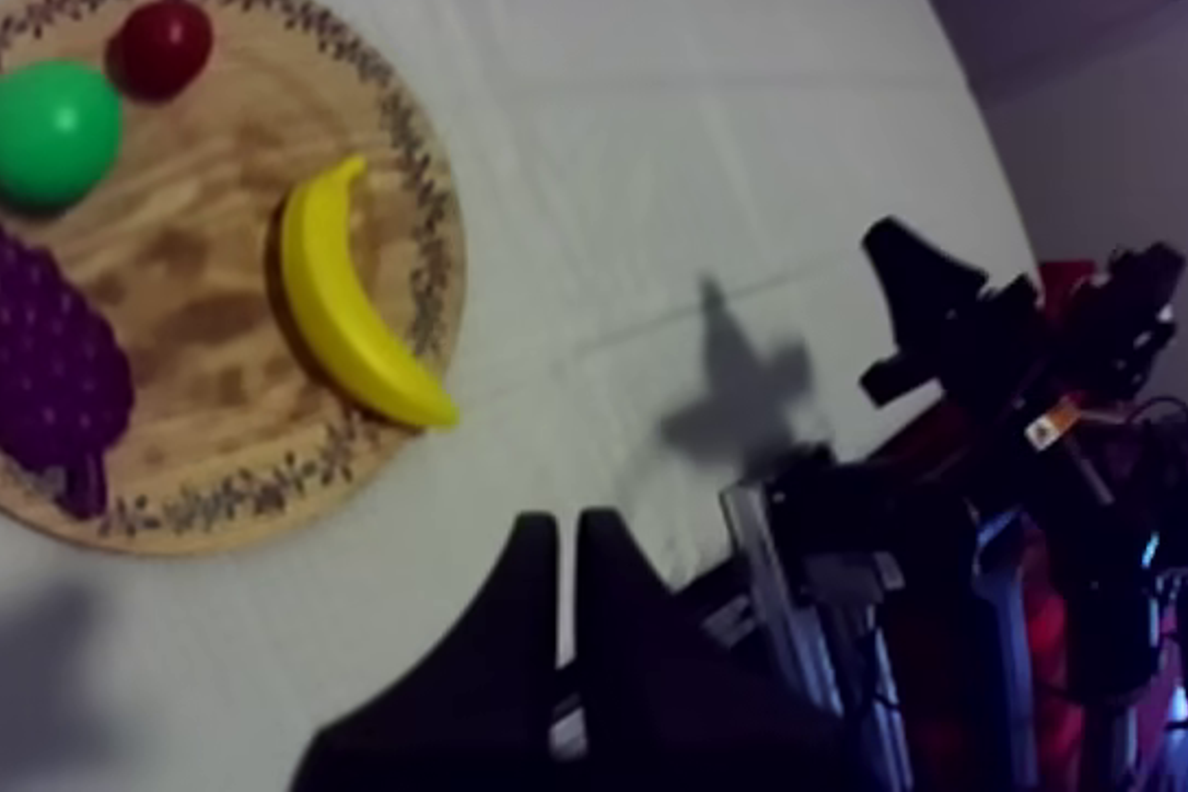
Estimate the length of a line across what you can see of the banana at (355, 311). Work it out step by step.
Real size: about 13.3 cm
Opposite edges: (307, 180), (395, 418)
Apparent size = sqrt((395 - 307)^2 + (418 - 180)^2) = 254 px
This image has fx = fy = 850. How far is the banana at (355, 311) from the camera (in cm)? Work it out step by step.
Distance = focal length * real size / apparent size = 850 * 13.3 / 254 = 44.5 cm
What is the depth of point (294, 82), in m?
0.455
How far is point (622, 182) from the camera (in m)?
0.588
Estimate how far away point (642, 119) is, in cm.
61.8
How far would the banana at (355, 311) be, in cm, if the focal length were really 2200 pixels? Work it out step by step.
Distance = focal length * real size / apparent size = 2200 * 13.3 / 254 = 115.2 cm
